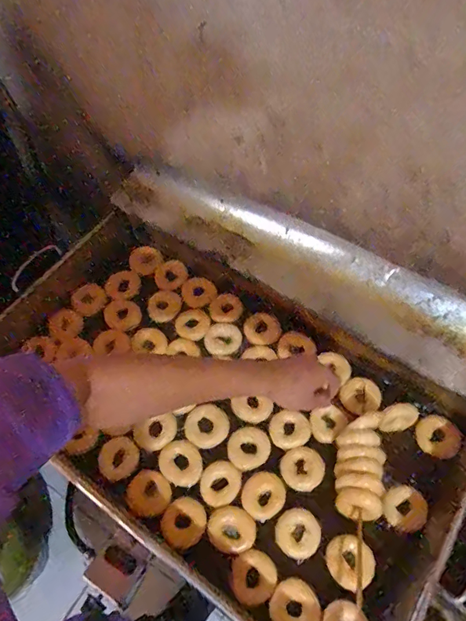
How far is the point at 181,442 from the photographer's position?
778 millimetres

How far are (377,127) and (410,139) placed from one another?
0.050 metres

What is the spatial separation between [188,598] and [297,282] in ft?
2.020

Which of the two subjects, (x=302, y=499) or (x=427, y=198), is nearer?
(x=427, y=198)

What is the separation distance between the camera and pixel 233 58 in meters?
0.629

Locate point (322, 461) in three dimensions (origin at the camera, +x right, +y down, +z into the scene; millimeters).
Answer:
(158, 267, 747)

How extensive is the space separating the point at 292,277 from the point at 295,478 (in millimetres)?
374

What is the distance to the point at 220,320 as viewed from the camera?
2.986 ft

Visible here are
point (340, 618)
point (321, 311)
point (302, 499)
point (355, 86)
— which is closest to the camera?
point (355, 86)

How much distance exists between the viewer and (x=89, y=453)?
76.0cm

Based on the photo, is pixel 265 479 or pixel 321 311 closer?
pixel 265 479

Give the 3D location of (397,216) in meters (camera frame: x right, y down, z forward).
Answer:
(0.256, -0.147, 0.662)

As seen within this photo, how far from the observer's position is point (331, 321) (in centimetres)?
82.3

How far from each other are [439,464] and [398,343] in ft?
0.750

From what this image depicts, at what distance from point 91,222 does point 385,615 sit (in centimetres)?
85.0

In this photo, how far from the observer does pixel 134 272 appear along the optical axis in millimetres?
934

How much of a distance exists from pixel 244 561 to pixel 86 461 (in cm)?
31.9

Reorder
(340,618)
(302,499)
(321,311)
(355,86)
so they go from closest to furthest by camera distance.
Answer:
(355,86)
(340,618)
(302,499)
(321,311)

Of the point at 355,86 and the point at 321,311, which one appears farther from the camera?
the point at 321,311

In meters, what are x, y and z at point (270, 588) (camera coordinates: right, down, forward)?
(0.058, 0.431, 0.658)

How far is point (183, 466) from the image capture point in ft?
2.506

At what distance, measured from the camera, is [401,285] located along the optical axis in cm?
74.5

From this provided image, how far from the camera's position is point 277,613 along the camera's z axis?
0.642 metres
